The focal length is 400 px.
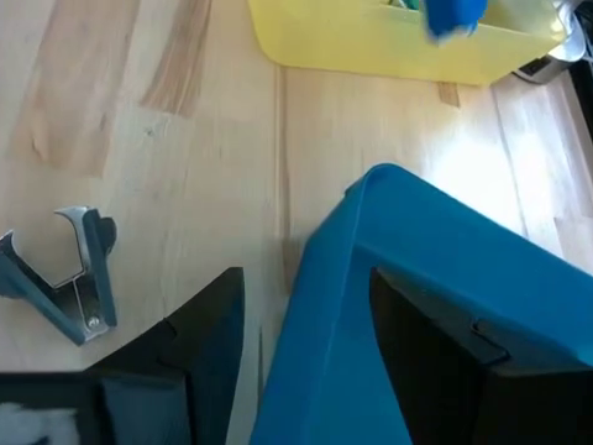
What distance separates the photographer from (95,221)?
166 mm

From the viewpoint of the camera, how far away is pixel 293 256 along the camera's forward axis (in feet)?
0.751

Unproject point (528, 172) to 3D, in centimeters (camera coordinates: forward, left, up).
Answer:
(35.8, -20.2, 4.4)

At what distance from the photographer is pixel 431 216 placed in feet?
0.704

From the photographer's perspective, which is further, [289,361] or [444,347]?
[289,361]

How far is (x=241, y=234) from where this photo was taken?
220mm

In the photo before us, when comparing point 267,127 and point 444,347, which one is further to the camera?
point 267,127

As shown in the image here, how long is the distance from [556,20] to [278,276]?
316mm

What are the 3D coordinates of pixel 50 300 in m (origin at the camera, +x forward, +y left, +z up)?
(0.155, 0.098, -0.031)

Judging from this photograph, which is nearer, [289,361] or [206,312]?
[206,312]

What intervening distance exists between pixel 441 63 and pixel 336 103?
0.321 ft

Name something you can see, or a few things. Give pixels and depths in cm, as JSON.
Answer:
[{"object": "grey stapler remover", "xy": [58, 282], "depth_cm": 17.3}]

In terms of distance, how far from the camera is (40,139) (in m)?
0.189

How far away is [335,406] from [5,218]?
0.597 ft

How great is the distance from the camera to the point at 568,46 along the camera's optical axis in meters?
0.401

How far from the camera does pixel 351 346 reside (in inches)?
8.84

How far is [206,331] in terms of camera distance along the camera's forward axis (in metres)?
0.069

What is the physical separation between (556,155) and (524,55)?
11.0 cm
